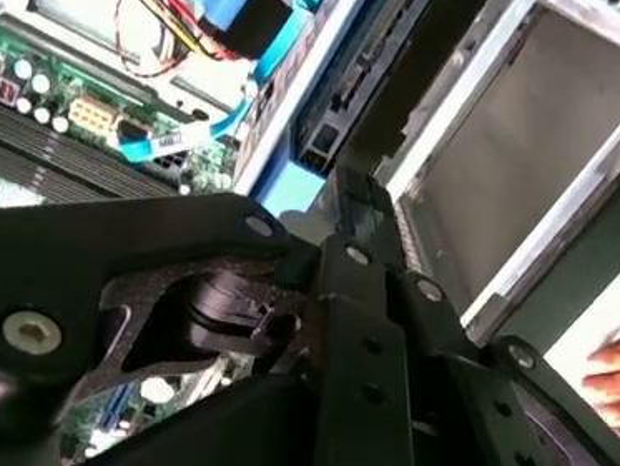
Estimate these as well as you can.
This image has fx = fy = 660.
How far off is point x=180, y=27 from whoever took this picture, in cm? -> Around 24.9cm
Of point x=587, y=223 and point x=88, y=147, which is a longer way from the camera? -> Point x=88, y=147
Quick one: point x=205, y=114 or point x=411, y=5, which is farther out from the camera? -> Point x=205, y=114
Is the camera closer to point x=605, y=67 than to point x=49, y=310? -> No
How far off is point x=411, y=5 from point x=88, y=147, in cm? -> Around 20.6cm
How far off is point x=49, y=310 from point x=605, y=67, in cm? -> Around 21.1cm
